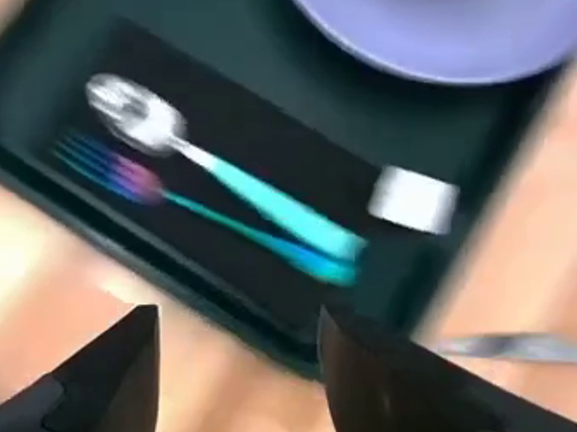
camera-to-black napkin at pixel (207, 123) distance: 39.1 cm
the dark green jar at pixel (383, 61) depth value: dark green jar not visible
